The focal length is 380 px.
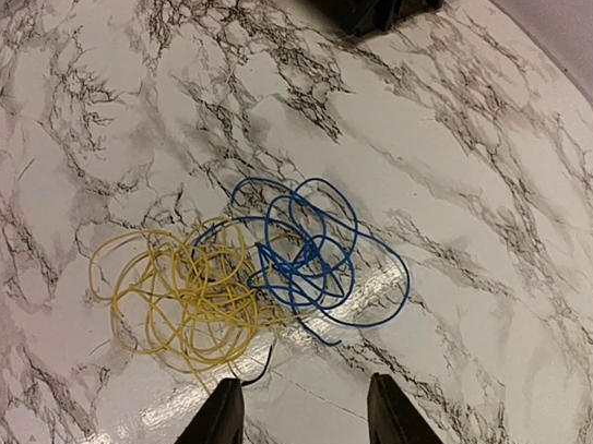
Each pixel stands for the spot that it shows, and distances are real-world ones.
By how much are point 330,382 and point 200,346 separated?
9.4 cm

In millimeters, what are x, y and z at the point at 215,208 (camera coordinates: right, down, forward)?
(-62, -10, 287)

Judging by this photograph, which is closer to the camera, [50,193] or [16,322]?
[16,322]

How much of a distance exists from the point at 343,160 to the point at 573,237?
0.233m

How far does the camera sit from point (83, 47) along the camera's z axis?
1.133 feet

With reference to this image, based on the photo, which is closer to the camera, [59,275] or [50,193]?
[59,275]

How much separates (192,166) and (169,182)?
0.076ft

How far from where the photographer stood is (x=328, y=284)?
27.0 cm

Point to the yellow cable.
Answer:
[181, 295]

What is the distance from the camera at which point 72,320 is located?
0.251 m

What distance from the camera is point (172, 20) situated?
35.8 cm

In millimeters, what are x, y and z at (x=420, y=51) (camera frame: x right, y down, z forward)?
(131, -178, 353)

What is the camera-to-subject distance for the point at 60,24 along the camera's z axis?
362mm

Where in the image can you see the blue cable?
[307,240]

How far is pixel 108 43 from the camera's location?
1.138 ft

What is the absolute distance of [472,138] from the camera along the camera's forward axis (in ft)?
1.044

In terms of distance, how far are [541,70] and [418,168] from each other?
0.239 meters

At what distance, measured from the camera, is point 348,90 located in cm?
33.0
